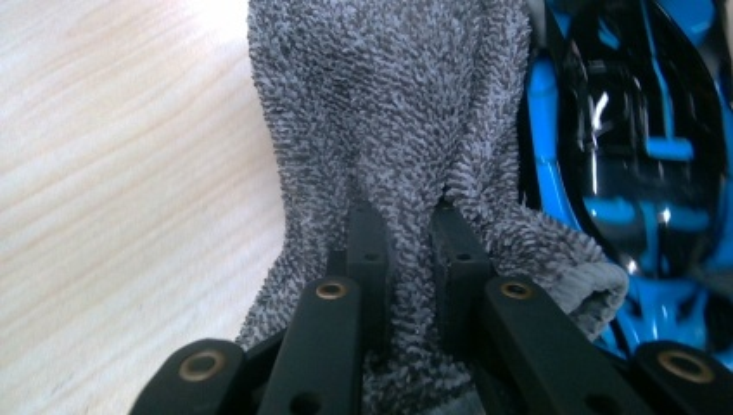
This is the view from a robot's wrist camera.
> For the grey sock seen at (389, 113) and the point at (538, 329), which is farther from the camera?
The grey sock seen at (389, 113)
> How far from the point at (702, 134) is the grey sock seen at (389, 113)?
8.5 cm
> What's the extra depth of the point at (196, 194) beyond the point at (484, 44)?
3.2 cm
> Estimate how far the point at (56, 294) lies from the point at (484, 44) in the physical scene.
14.8 cm
> depth of the point at (702, 134)
9.9 cm
